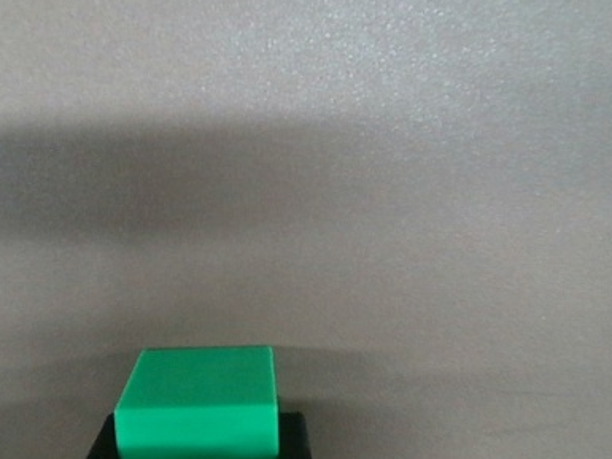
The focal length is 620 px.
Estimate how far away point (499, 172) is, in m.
0.149
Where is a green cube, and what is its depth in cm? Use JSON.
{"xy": [197, 408], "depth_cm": 12.9}
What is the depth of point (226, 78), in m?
0.145
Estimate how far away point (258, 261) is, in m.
0.154
